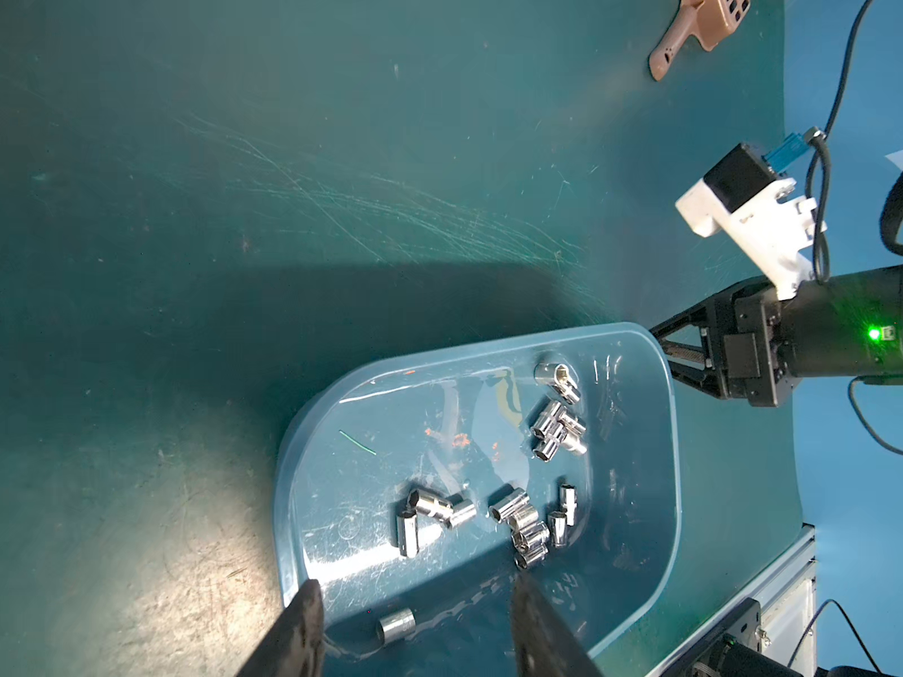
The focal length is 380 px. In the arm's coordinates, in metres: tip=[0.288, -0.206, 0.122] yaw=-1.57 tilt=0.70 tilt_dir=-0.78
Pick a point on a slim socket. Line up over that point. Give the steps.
Slim socket: pixel (407, 518)
Spot straight below the gripper: (310, 463)
Offset right in the image ≈ 0.051 m
Offset up in the image ≈ -0.033 m
Image right, in the arm's axes = (cos(yaw), sin(yaw)) = (cos(-1.57), sin(-1.57)) = (0.001, -1.000)
Image up, in the arm's axes = (-sin(yaw), cos(yaw)) = (1.000, 0.001)
Move = offset right × image right + offset up × image up = 0.051 × (0.001, -1.000) + (-0.033) × (1.000, 0.001) = (-0.033, -0.051) m
Goal = tip + move = (0.288, -0.206) + (-0.033, -0.051) = (0.255, -0.257) m
Length of the move = √((-0.033)² + (-0.051)²) = 0.061 m
Already lined up (within 0.02 m)? 0.061 ≥ 0.02, so no
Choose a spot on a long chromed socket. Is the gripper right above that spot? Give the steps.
Long chromed socket: pixel (516, 499)
Spot straight below the gripper: (310, 463)
Offset right in the image ≈ 0.133 m
Offset up in the image ≈ -0.039 m
Image right, in the arm's axes = (cos(yaw), sin(yaw)) = (cos(-1.57), sin(-1.57)) = (0.001, -1.000)
Image up, in the arm's axes = (-sin(yaw), cos(yaw)) = (1.000, 0.001)
Move = offset right × image right + offset up × image up = 0.133 × (0.001, -1.000) + (-0.039) × (1.000, 0.001) = (-0.039, -0.133) m
Goal = tip + move = (0.288, -0.206) + (-0.039, -0.133) = (0.249, -0.339) m
Length of the move = √((-0.039)² + (-0.133)²) = 0.139 m
Lined up (within 0.02 m)? 0.139 ≥ 0.02, so no
